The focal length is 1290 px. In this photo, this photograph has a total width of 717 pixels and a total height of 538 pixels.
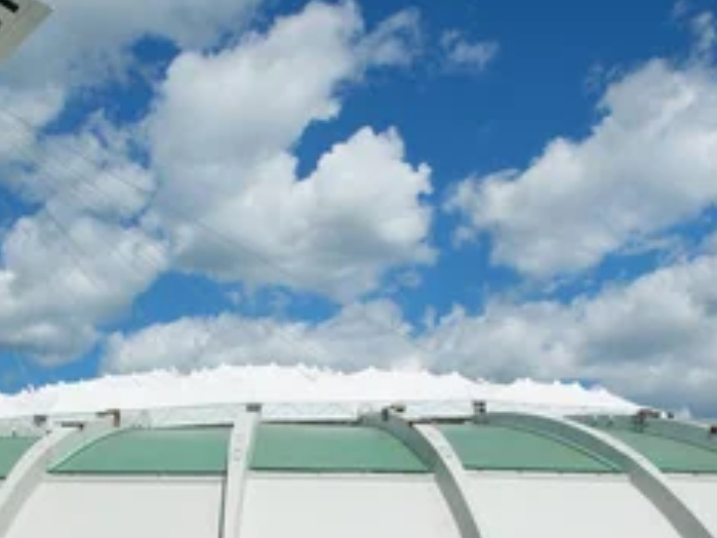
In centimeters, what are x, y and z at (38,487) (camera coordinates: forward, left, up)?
(3823, 946, -650)

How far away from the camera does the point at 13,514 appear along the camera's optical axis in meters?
36.6

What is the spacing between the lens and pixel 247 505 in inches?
1418

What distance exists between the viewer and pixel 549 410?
4939 centimetres

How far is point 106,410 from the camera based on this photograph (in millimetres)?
50491

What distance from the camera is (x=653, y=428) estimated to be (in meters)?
46.6

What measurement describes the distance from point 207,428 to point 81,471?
592cm

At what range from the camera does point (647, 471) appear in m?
39.1

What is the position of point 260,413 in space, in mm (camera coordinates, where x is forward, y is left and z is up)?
(45190, 3441, -5105)

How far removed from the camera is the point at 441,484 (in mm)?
38310

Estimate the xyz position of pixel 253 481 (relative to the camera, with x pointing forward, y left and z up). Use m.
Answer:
(37.36, 3.04, -6.20)

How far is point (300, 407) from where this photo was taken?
4621 centimetres

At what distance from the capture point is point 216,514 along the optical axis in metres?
36.0
